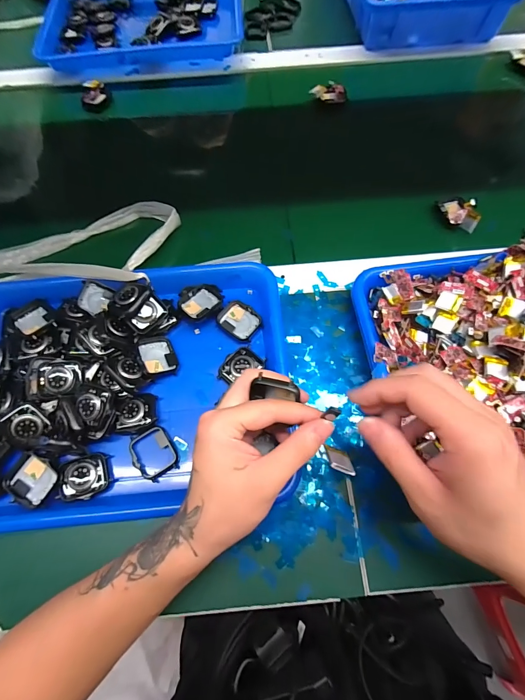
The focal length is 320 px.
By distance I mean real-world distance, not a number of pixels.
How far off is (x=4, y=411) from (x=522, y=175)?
1.614m

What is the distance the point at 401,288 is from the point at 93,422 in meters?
0.334

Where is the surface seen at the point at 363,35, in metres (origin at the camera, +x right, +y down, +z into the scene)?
(0.165, -0.515, 0.556)

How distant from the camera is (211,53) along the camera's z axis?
54.2 centimetres

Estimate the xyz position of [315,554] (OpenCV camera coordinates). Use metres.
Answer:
(0.046, 0.183, 0.284)

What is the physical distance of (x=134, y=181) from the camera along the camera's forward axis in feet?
4.733

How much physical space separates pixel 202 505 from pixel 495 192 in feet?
5.165

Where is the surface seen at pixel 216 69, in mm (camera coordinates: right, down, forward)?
(-78, -465, 556)

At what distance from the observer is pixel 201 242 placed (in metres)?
0.450

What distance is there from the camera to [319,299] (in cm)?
38.1

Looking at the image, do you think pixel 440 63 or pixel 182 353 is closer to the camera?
pixel 182 353

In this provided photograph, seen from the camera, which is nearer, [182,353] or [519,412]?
[519,412]

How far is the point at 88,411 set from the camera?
0.298 metres

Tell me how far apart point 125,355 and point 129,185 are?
55.40 inches

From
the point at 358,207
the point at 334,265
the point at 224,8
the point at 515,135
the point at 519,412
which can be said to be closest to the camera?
the point at 519,412

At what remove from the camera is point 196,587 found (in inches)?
10.45

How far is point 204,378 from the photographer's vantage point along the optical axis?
345mm

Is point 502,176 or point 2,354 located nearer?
point 2,354

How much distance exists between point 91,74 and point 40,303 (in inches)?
17.02

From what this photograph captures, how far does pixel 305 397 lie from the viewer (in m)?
0.245

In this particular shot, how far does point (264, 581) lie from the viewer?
275mm

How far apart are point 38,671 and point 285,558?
187 mm

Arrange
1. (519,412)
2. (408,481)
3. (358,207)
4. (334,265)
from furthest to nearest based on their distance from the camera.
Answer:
(358,207)
(334,265)
(519,412)
(408,481)
